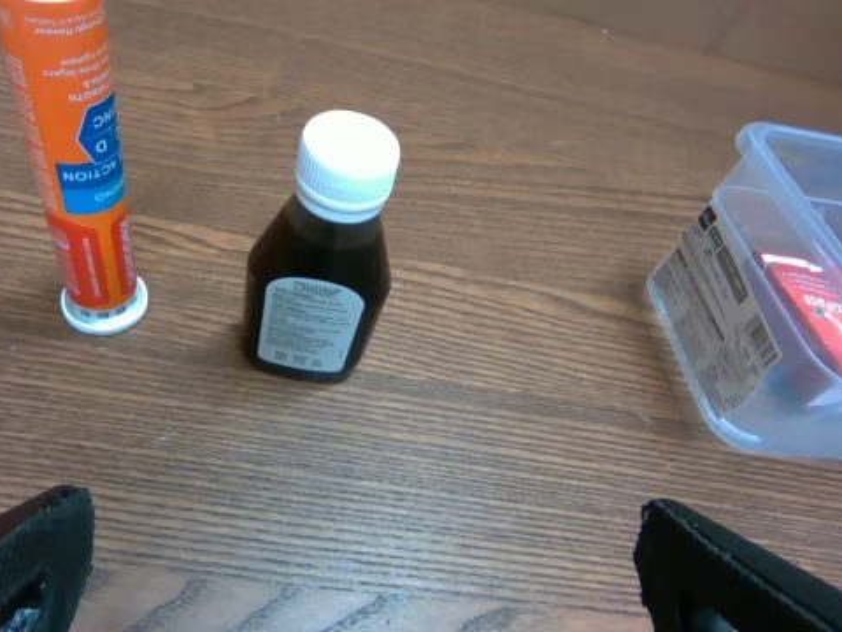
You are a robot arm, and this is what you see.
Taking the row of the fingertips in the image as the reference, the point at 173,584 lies below it.
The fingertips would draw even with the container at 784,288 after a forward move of 14.3 centimeters.
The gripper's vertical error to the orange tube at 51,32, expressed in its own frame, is 7.4 centimeters up.
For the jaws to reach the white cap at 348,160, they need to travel 0.3 centimeters left, 4.2 centimeters up and 9.1 centimeters forward.
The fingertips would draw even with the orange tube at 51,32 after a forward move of 8.5 centimeters.
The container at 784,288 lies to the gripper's right.
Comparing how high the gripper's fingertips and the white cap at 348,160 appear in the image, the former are lower.
